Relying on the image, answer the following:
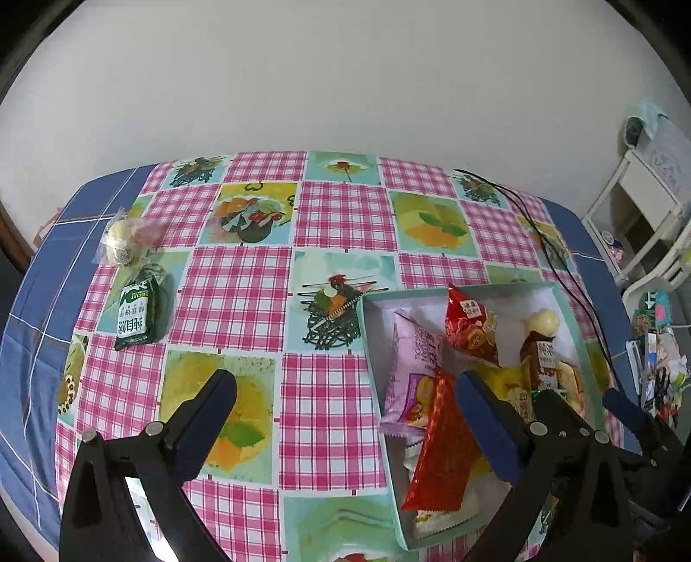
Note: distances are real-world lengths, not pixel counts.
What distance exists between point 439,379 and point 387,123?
1.281 feet

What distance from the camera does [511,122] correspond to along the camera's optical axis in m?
0.337

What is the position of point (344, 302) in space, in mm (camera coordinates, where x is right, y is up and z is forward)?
(0, -6, 270)

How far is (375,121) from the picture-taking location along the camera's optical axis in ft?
1.187

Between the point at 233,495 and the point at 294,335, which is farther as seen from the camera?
the point at 294,335

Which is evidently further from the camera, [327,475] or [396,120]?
[396,120]

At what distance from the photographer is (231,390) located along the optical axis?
0.097m

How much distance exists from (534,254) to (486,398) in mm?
378

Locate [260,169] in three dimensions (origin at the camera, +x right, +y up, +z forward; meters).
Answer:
(-0.130, 0.197, 0.363)

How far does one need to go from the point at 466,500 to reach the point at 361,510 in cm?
9.2

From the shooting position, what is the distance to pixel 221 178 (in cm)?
34.9

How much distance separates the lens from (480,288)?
26.7 centimetres

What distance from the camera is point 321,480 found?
180mm

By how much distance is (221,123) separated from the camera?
34.1 cm

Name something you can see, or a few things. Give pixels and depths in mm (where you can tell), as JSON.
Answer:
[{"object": "teal-rimmed white box", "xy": [365, 329]}, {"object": "black cable", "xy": [543, 239]}, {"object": "green biscuit packet", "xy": [138, 314], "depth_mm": 207}, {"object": "clear-wrapped round pastry", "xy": [123, 240]}]

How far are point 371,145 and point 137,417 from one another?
1.638ft

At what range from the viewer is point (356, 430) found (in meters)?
0.207

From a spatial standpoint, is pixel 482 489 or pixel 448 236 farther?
pixel 448 236
